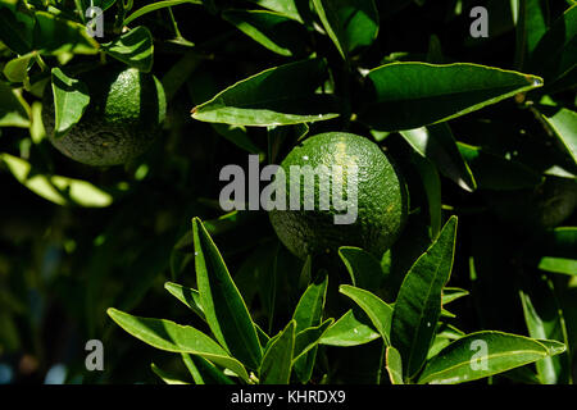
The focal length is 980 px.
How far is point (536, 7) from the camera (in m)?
0.441
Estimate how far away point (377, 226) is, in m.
0.416
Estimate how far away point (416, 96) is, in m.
0.423
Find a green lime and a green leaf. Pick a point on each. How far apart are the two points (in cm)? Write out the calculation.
Green lime: pixel (360, 204), depth ≈ 41.3 cm
Green leaf: pixel (435, 92), depth ≈ 41.4 cm
Offset in the image plane ≈ 5.7 cm
Depth offset = 41.4 - 41.3 = 0.1 cm
Total distance = √(offset in the image plane² + depth offset²) = √(5.7² + 0.1²) = 5.7 cm
